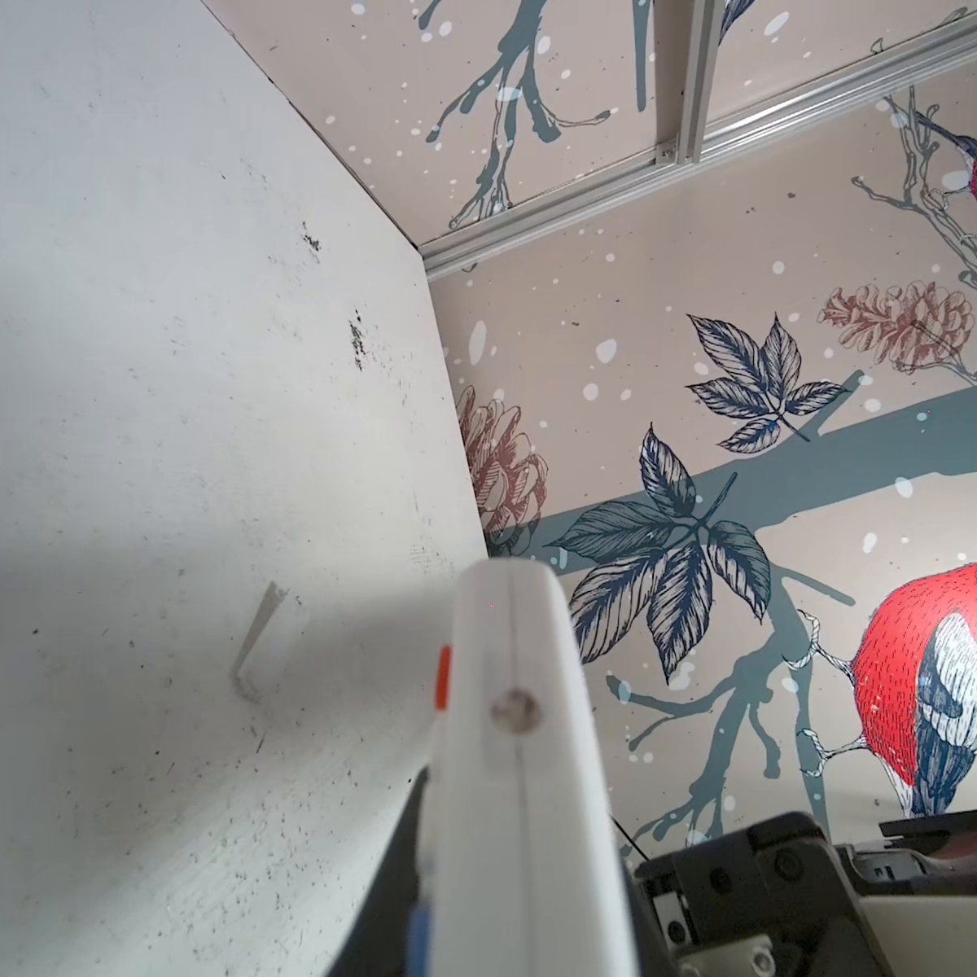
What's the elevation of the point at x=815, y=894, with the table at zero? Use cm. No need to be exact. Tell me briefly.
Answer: Its height is 24cm.
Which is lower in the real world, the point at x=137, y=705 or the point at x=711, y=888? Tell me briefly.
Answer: It's the point at x=137, y=705.
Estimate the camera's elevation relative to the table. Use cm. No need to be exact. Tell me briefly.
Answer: The camera is at 22cm.
